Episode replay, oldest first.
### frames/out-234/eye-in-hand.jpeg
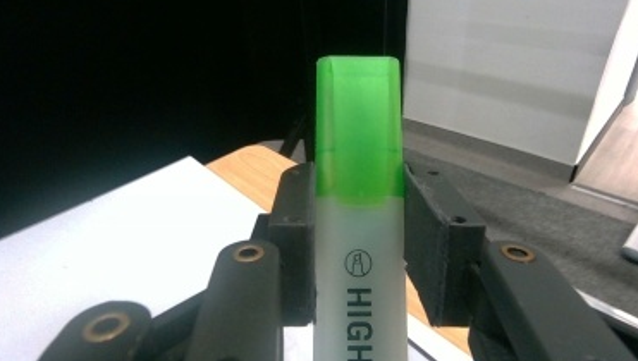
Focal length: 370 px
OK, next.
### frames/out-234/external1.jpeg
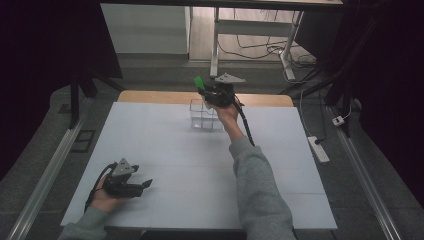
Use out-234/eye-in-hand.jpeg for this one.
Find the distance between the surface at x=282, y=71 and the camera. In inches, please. 51.2 in
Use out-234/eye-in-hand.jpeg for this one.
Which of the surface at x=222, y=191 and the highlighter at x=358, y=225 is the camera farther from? The surface at x=222, y=191
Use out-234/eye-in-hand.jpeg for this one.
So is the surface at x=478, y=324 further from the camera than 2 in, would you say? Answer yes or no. Yes
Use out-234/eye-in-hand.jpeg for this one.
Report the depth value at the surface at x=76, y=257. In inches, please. 13.8 in
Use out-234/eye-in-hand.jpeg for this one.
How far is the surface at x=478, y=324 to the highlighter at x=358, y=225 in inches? 1.4 in
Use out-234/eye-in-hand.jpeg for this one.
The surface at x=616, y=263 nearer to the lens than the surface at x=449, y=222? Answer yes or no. No
